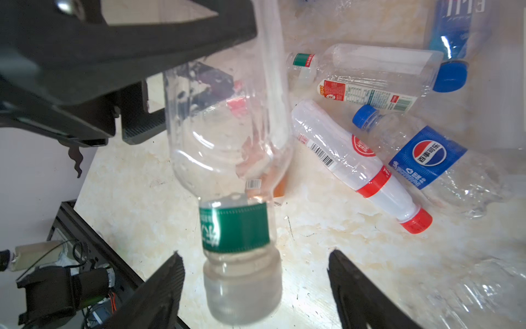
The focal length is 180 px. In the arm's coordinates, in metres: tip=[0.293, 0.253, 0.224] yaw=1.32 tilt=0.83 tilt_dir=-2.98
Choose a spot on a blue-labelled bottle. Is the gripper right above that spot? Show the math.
Blue-labelled bottle: at (459, 32)
Going straight down, the gripper lands at: (309, 228)
Gap right in the picture ≈ 0.196 m
Gap up in the picture ≈ 0.209 m
Picture right, in the arm's axes = (cos(yaw), sin(yaw)) = (cos(1.32), sin(1.32)) = (0.248, 0.969)
Picture up, in the arm's axes = (-sin(yaw), cos(yaw)) = (-0.969, 0.248)
Move = gap right · picture right + gap up · picture up = 0.196 · (0.248, 0.969) + 0.209 · (-0.969, 0.248) = (-0.154, 0.242) m
New position = tip + move = (0.293, 0.253) + (-0.154, 0.242) = (0.139, 0.495) m
Length of the move = √((-0.154)² + 0.242²) = 0.287 m
Lined up (within 0.02 m)? 0.287 ≥ 0.02, so no
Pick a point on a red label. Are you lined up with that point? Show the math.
Red label: at (362, 149)
Going straight down, the gripper lands at: (309, 228)
Gap right in the picture ≈ 0.080 m
Gap up in the picture ≈ 0.092 m
Picture right, in the arm's axes = (cos(yaw), sin(yaw)) = (cos(1.32), sin(1.32)) = (0.248, 0.969)
Picture up, in the arm's axes = (-sin(yaw), cos(yaw)) = (-0.969, 0.248)
Move = gap right · picture right + gap up · picture up = 0.080 · (0.248, 0.969) + 0.092 · (-0.969, 0.248) = (-0.069, 0.100) m
New position = tip + move = (0.293, 0.253) + (-0.069, 0.100) = (0.224, 0.353) m
Length of the move = √((-0.069)² + 0.100²) = 0.121 m
Lined up (within 0.02 m)? 0.121 ≥ 0.02, so no
